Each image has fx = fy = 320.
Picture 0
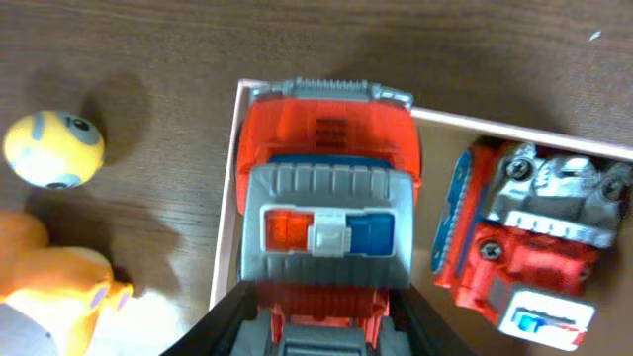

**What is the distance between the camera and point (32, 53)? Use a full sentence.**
Judging by eye, point (32, 53) is 27 cm from the camera.

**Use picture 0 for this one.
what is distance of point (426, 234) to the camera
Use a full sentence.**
The distance between the lens and point (426, 234) is 23 cm.

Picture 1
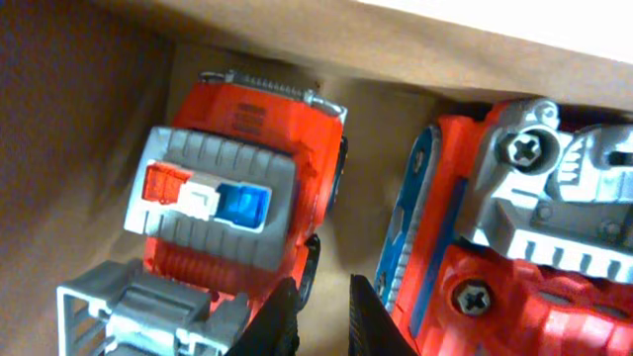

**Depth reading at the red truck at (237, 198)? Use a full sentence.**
The scene depth at the red truck at (237, 198) is 10 cm.

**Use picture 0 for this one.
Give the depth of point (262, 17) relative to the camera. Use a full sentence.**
The estimated depth of point (262, 17) from the camera is 22 cm.

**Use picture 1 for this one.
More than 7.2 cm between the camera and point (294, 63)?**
Yes.

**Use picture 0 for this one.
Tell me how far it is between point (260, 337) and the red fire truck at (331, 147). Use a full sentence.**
The vector from point (260, 337) to the red fire truck at (331, 147) has a length of 5 cm.

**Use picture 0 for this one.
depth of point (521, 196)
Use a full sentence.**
Relative to the camera, point (521, 196) sits at a depth of 16 cm.

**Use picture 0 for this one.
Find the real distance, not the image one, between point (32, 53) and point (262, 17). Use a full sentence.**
In the real scene, point (32, 53) and point (262, 17) are separated by 20 cm, point to point.

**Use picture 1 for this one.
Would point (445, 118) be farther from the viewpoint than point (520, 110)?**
Yes.

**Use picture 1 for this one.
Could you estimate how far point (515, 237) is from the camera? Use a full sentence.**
The camera sees point (515, 237) at a depth of 8 cm.

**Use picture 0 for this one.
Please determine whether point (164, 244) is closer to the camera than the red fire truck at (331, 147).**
No.

